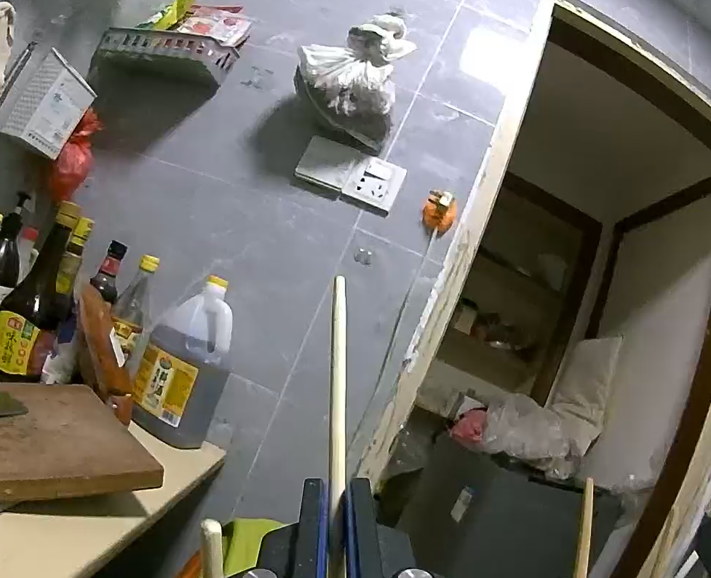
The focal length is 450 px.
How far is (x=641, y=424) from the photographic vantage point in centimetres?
118.8

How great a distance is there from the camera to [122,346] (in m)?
0.630

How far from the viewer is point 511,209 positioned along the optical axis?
2.131 meters

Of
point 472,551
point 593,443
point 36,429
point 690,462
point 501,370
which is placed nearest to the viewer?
point 36,429

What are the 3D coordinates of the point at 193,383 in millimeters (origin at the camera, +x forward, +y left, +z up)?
(584, 227, -127)

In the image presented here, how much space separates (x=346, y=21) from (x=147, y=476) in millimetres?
870

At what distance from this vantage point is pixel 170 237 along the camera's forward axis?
2.357ft

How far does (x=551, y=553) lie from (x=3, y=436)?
128.8cm

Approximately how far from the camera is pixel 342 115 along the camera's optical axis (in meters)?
0.692

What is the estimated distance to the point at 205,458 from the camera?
0.590 metres

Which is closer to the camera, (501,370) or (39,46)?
(39,46)

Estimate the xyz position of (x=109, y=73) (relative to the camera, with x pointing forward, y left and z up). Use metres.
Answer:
(0.735, 0.478, 0.467)

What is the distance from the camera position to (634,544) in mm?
769

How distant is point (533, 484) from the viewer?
102.7 centimetres

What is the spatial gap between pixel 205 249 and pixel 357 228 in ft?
0.830

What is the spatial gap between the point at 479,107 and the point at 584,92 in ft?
3.316

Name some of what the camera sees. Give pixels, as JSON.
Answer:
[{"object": "thin stick", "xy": [336, 389]}]

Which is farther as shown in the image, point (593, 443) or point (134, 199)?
point (593, 443)
